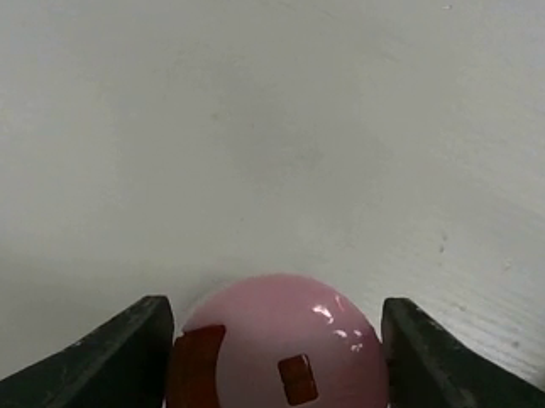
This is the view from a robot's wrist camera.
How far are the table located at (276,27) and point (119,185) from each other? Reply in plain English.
Approximately 3.5 inches.
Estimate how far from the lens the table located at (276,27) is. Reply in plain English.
The camera is 10.6 inches from the table located at (276,27).
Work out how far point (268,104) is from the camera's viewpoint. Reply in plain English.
About 10.3 inches.
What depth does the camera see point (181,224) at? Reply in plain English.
It's 9.9 inches away.
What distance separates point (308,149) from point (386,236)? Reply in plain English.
The distance is about 1.8 inches.
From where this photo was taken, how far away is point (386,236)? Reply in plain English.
Depth: 9.9 inches.
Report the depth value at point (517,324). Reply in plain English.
Point (517,324) sits about 9.6 inches away.
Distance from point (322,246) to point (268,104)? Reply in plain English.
Best guess: 2.4 inches.
